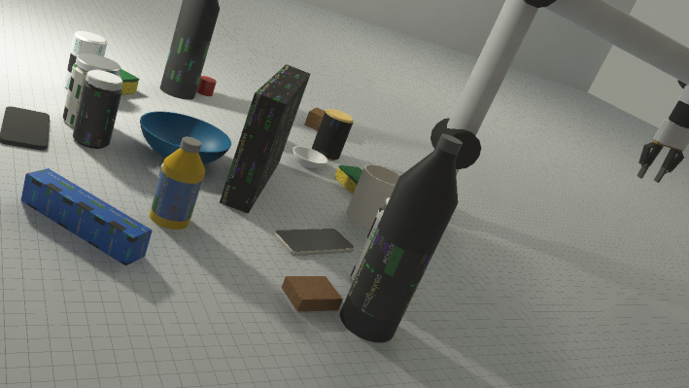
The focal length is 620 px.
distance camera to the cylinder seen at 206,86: 1.61 metres
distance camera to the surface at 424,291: 1.09 metres
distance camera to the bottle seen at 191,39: 1.47 metres
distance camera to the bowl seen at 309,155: 1.46 metres
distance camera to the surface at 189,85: 1.52 metres
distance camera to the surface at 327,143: 1.50 metres
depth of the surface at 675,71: 1.39 metres
